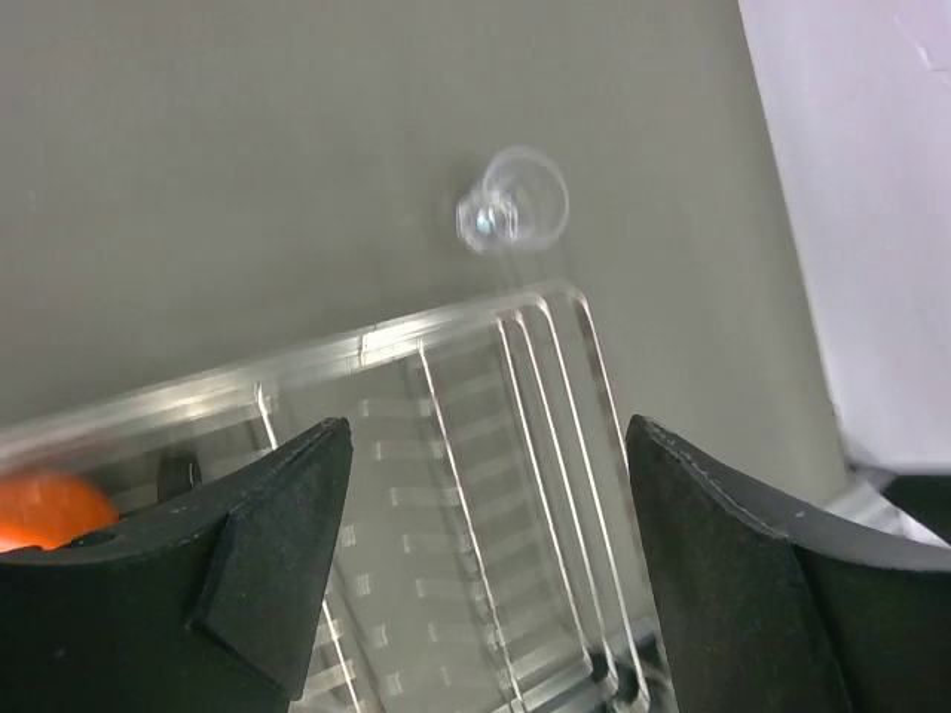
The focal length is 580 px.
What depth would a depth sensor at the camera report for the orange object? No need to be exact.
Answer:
About 11 inches
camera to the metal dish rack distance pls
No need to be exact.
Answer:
About 17 inches
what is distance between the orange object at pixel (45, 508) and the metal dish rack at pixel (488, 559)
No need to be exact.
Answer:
About 11 inches
